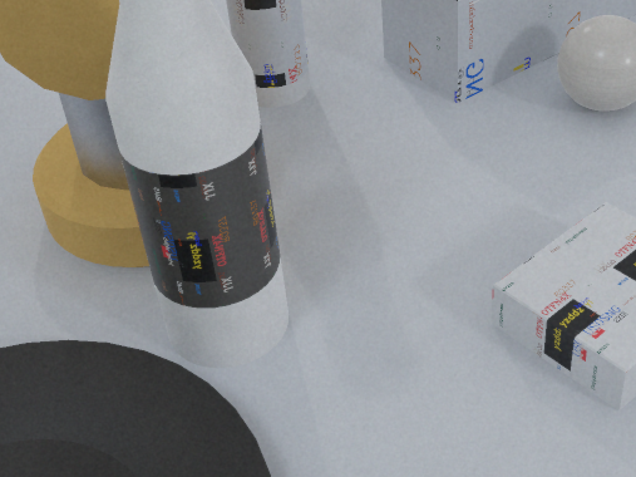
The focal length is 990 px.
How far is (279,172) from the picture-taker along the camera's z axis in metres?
0.576

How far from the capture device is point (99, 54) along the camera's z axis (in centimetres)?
44.7

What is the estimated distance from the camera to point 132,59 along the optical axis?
0.369 metres

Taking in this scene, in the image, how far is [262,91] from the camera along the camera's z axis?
0.620 metres

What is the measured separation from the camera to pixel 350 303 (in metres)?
0.491

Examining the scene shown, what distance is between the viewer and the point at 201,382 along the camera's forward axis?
0.439 metres

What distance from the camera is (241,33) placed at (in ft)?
1.961

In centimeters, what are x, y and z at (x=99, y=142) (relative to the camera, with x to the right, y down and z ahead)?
(-11.1, -4.9, 50.1)

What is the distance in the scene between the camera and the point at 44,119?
2.097 ft

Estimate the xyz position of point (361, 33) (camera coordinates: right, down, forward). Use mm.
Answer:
(31, -145, 689)

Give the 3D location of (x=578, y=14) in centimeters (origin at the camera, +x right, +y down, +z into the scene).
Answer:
(17.1, -14.7, 63.9)

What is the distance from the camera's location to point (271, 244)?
1.450ft

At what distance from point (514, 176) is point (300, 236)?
128 millimetres
